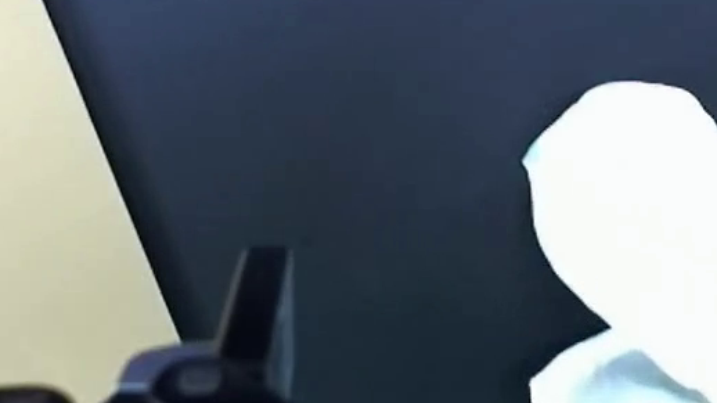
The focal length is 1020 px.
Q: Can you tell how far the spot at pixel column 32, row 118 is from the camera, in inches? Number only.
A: 20.2
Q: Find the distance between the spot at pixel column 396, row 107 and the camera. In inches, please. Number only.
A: 21.4
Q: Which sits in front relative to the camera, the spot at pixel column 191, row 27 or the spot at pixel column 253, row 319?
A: spot at pixel column 253, row 319
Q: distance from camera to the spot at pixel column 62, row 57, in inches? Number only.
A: 19.8
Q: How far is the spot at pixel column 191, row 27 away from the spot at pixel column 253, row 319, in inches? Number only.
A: 15.5
